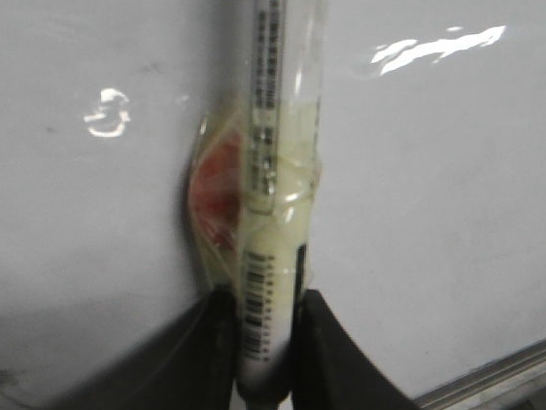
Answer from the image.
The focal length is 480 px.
- Is the surface at 40,354 less than 3 inches from the camera?
(A) No
(B) Yes
- A
- Say whether the surface at 412,55 is located less than 3 inches from the camera that shot this.
(A) No
(B) Yes
- A
- Estimate the real-world distance between the surface at 436,101 and the surface at 347,341.
(A) 4.8 inches
(B) 2.0 inches
(C) 7.3 inches
(D) 3.1 inches
- D
- does the surface at 347,341 sit closer to the lens than the surface at 73,367 does
(A) Yes
(B) No
- A
